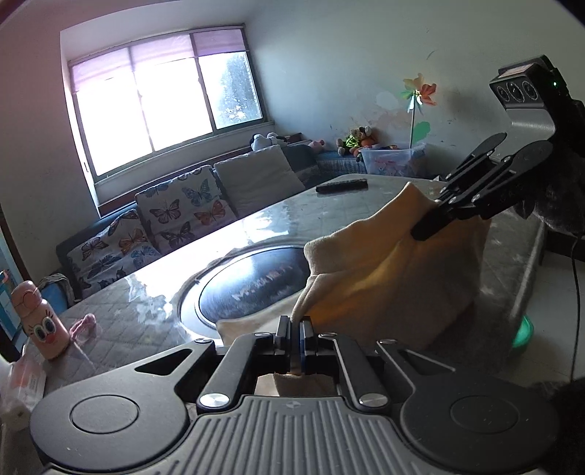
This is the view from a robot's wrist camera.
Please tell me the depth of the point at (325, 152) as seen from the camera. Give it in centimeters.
Looks like 241.8 cm.

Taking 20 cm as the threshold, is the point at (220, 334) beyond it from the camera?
Yes.

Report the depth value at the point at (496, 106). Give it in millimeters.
The point at (496, 106) sits about 1106 mm away.

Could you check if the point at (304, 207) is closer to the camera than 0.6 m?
No.

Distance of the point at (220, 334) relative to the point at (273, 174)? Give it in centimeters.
Roughly 195.1 cm.

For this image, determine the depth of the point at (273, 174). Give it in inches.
Roughly 84.1 in.

